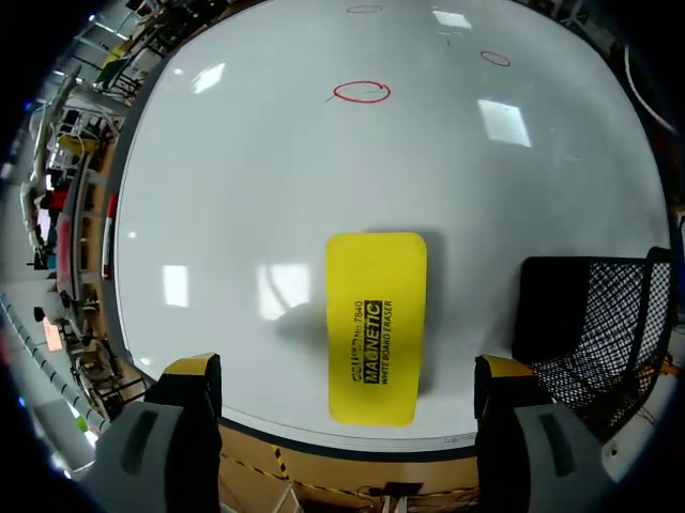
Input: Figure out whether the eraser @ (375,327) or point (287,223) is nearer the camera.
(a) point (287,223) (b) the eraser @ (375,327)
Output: b
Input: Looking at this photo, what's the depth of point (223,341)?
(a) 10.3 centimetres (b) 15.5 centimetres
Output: b
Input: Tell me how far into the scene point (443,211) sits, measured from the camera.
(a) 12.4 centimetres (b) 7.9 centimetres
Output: a
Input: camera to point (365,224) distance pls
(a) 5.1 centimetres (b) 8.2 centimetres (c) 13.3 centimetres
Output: c
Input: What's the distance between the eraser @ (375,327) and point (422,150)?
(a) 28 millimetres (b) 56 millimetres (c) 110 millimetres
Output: c
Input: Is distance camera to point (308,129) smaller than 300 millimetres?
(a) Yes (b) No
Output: a
